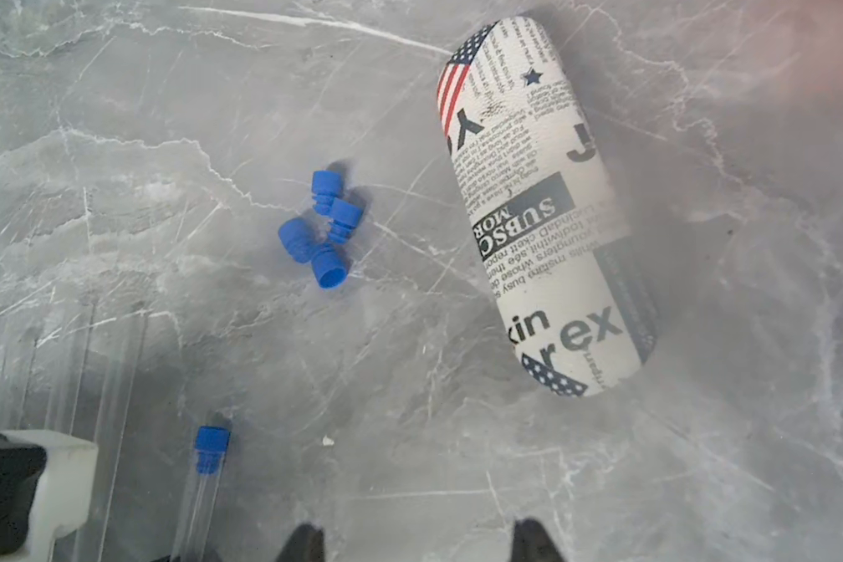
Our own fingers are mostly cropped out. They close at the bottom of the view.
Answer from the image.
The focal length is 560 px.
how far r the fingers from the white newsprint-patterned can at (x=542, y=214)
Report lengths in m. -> Roughly 0.14 meters.
